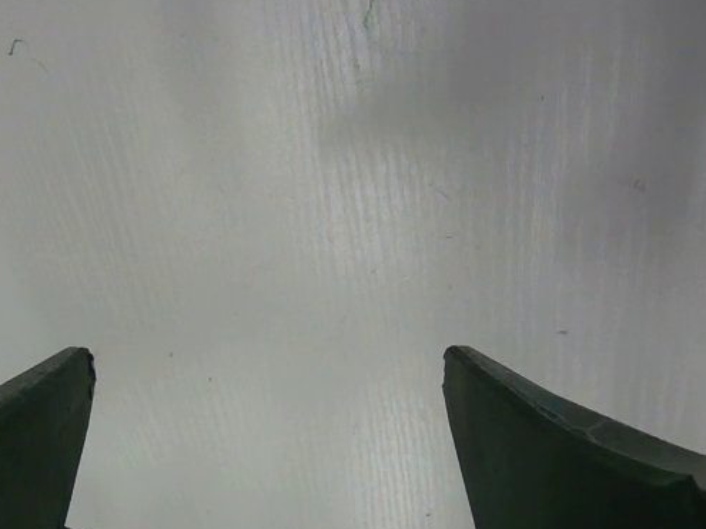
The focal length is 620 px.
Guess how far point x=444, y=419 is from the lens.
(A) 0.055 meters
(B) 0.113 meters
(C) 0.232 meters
(C)
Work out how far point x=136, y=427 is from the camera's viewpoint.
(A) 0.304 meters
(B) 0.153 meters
(A)
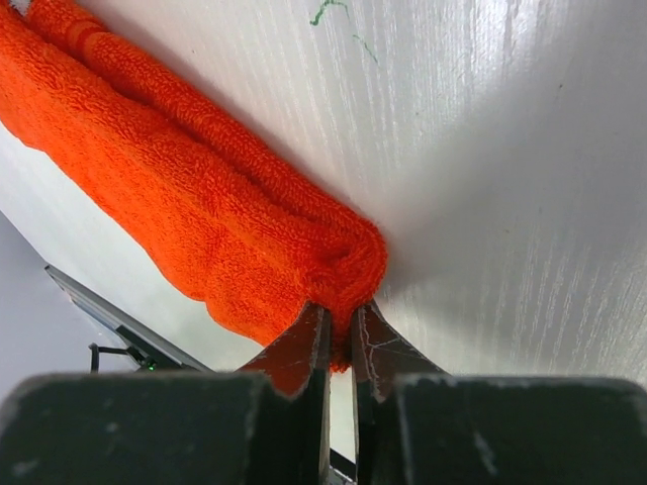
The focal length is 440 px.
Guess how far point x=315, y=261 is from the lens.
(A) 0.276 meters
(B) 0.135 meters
(B)
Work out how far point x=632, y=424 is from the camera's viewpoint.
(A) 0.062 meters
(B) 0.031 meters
(B)
